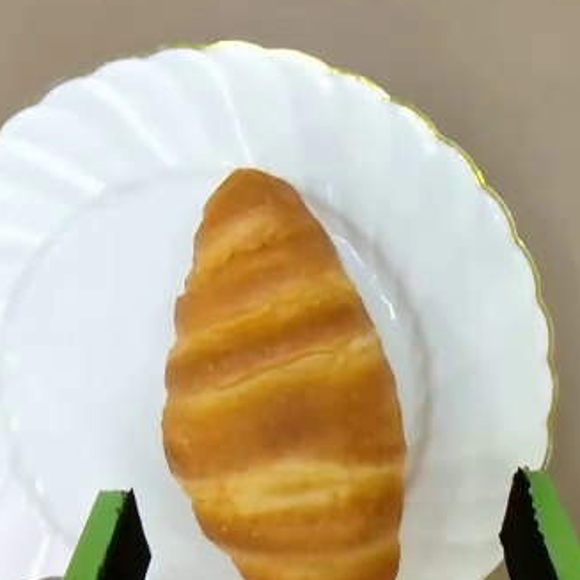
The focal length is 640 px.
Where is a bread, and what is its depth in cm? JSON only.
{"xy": [282, 423], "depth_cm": 16.0}
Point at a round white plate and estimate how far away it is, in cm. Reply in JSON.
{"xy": [57, 247], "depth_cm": 20.4}
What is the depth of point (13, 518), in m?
0.212
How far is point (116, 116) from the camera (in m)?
0.194
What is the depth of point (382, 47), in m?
0.197
